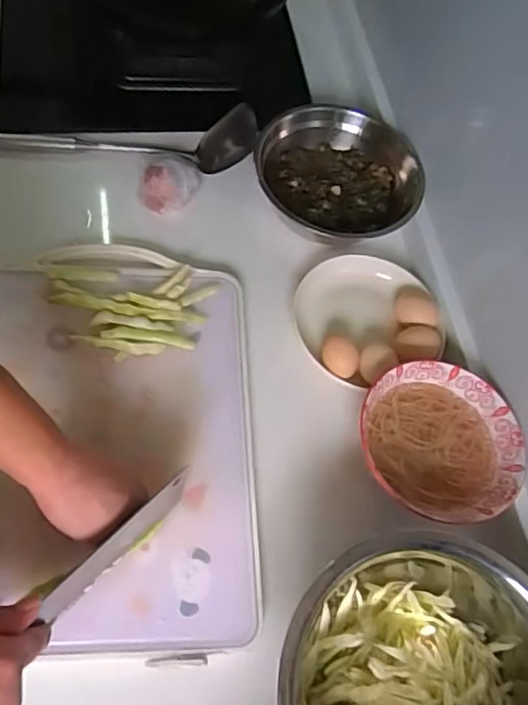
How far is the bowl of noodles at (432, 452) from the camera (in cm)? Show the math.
Edges: (360, 442), (525, 442)
Real size ≈ 17.2 cm
Apparent size = 525 − 360 = 165 px
Focal length ≈ 570 px
Distance from the camera = focal length × real size ÷ apparent size = 570 × 17.2 ÷ 165 = 59.4 cm
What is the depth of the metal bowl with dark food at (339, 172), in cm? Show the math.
Edges: (256, 172), (424, 172)
Real size ≈ 21.7 cm
Apparent size = 424 − 256 = 168 px
Distance from the camera = focal length × real size ÷ apparent size = 570 × 21.7 ÷ 168 = 73.6 cm
